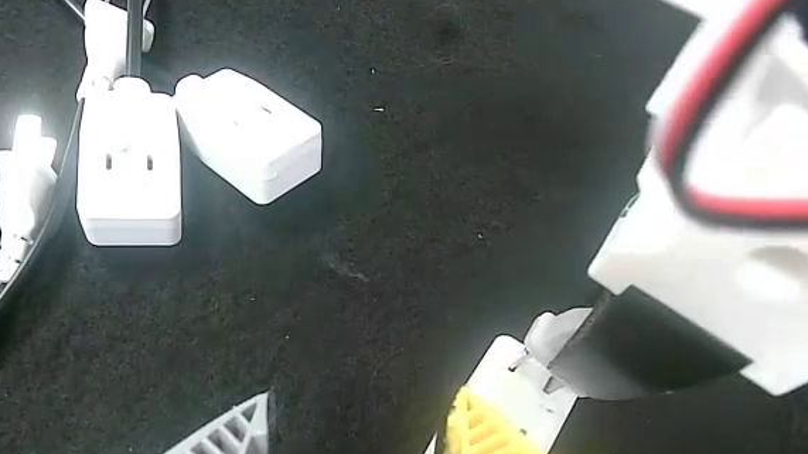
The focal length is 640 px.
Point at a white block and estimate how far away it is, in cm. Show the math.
Position in the image: (252, 118)
Edge pixels: (178, 81), (307, 178)
Size in pixels = √((307 − 178)² + (178 − 81)²) = 161 px
Actual size ≈ 5.9 cm
Depth = focal length × actual size ÷ size in pixels = 640 × 5.9 ÷ 161 = 23.5 cm
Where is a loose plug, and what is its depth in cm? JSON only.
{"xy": [20, 178], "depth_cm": 20.2}
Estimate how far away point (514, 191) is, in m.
0.26
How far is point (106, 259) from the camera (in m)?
0.21
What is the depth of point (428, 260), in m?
0.23
